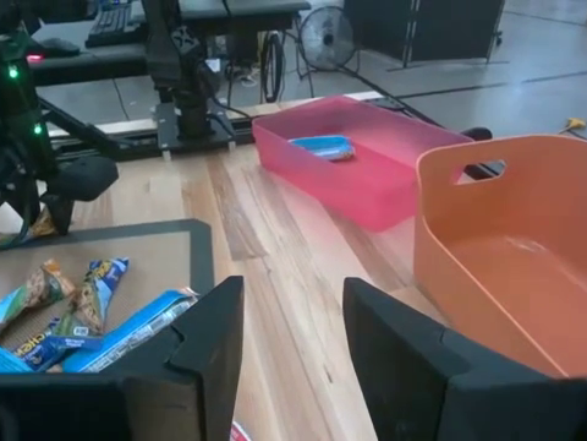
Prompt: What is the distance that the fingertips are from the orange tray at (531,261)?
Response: approximately 0.402 meters

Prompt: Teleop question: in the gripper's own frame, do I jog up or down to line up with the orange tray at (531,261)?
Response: down

